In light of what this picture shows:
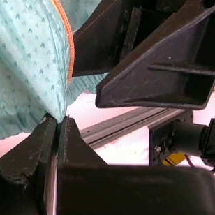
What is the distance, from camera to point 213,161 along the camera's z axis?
1.637 feet

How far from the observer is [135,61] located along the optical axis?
0.469 ft

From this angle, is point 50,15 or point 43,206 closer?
point 43,206

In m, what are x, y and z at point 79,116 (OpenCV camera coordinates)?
(-0.037, 0.011, 0.356)

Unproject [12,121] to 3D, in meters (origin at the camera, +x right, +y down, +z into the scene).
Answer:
(-0.056, 0.009, 0.159)

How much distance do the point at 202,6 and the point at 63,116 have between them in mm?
94

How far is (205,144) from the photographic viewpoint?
1.711 feet

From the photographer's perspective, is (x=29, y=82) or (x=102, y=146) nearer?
(x=29, y=82)

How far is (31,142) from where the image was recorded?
99 millimetres

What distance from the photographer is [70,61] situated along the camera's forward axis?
153 mm

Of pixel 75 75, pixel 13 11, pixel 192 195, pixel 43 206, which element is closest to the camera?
pixel 192 195

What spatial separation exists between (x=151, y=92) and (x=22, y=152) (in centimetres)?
9.4

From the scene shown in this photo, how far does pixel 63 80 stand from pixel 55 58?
1.2cm

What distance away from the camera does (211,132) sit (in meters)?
0.512

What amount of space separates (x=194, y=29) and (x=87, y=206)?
0.152 metres

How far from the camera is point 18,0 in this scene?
131 millimetres

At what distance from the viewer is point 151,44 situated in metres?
0.147
